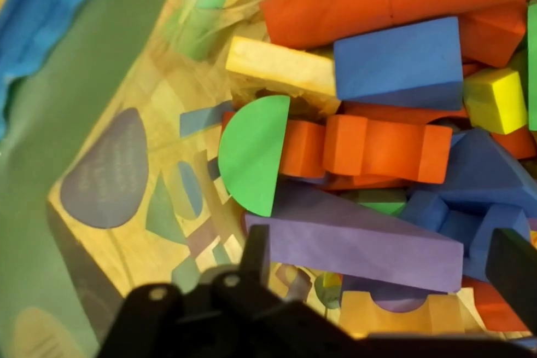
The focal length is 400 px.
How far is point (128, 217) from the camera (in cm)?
20.2
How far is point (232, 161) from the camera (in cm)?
25.8
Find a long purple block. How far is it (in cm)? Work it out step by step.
Position in the image: (362, 254)
Opposite edges: (244, 214), (462, 255)
Size in pixels = sqrt((462 - 244)^2 + (255 - 214)^2) = 222 px
True size ≈ 15.1 cm
Distance = focal length * true size / size in pixels = 400 * 15.1 / 222 = 27.2 cm
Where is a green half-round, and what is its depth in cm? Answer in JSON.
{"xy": [255, 155], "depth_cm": 26.0}
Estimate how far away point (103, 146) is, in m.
0.181
